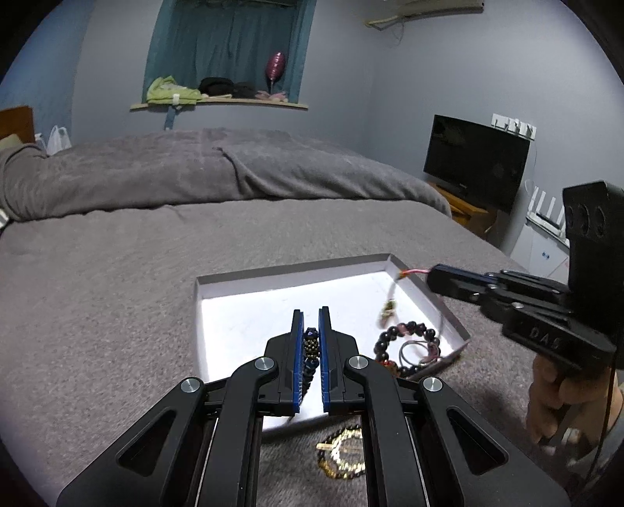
(1) Tell me which of the spot at (208, 401) and the spot at (215, 155) is more distant from the lens.
Solution: the spot at (215, 155)
(2) How far is the shallow white box @ (296, 273) to the spot at (268, 117)? Give it in inches. A rough figure will do. Write numbers in words.
Solution: eighty-one inches
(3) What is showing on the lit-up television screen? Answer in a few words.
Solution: Nothing, the screen is dark
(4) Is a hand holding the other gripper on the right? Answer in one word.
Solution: Yes
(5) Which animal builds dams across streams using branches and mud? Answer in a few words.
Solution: The beaver
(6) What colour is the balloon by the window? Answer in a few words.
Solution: Dark pink or red
(7) How far away from the viewer does the shallow white box @ (296, 273) sit? Give it in inches. A rough figure will do. Write numbers in words.
Solution: thirteen inches
